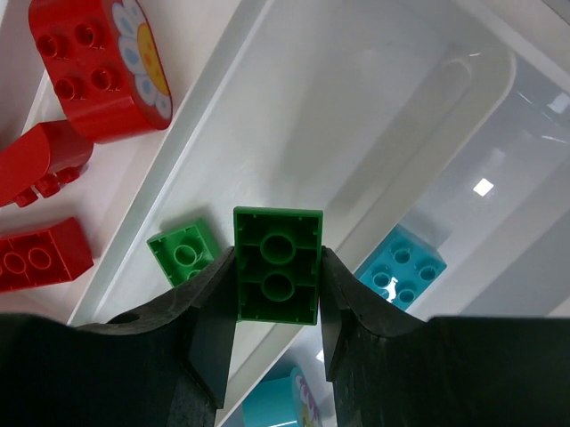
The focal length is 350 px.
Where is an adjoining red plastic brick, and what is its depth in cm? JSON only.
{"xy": [95, 44], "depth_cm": 13.2}
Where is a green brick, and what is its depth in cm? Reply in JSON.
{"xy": [278, 240], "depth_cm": 13.5}
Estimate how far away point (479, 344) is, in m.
0.032
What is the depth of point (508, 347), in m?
0.032
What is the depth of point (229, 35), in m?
0.152
